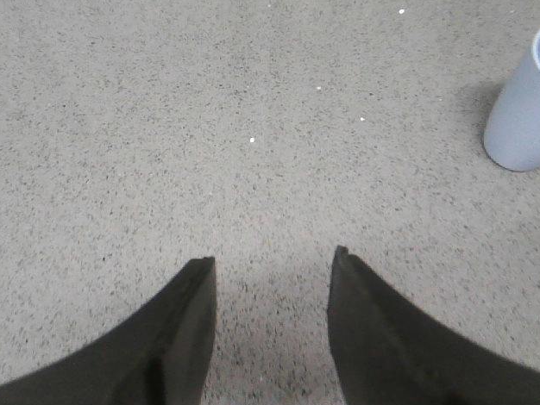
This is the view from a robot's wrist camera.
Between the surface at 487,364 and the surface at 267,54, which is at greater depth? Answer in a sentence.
Between the surface at 487,364 and the surface at 267,54, the greater distance from the camera belongs to the surface at 267,54.

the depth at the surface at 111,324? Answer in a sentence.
The picture puts the surface at 111,324 at a depth of 30.5 cm.

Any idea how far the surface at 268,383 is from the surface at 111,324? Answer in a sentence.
The real-world distance between the surface at 268,383 and the surface at 111,324 is approximately 11.7 cm.

